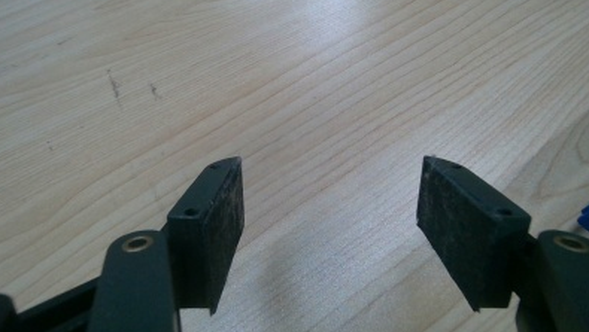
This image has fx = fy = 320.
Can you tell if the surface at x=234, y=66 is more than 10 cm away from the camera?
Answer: Yep.
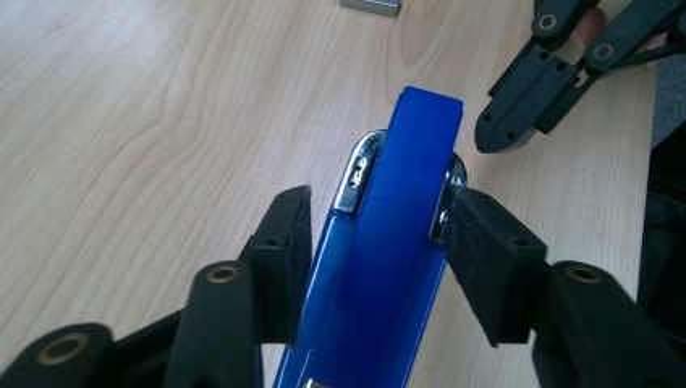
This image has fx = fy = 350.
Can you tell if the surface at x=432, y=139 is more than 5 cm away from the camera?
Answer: Yep.
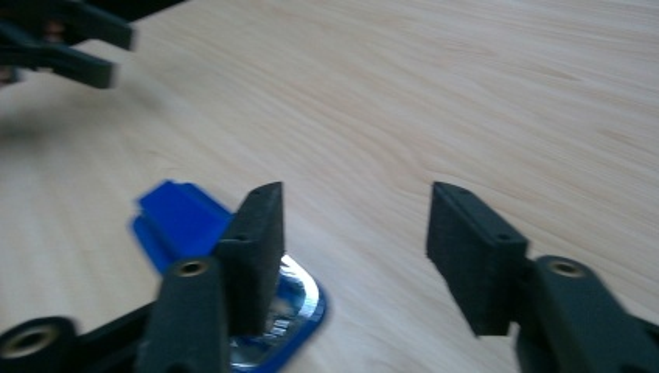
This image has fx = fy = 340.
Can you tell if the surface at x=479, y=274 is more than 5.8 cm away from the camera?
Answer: Yep.
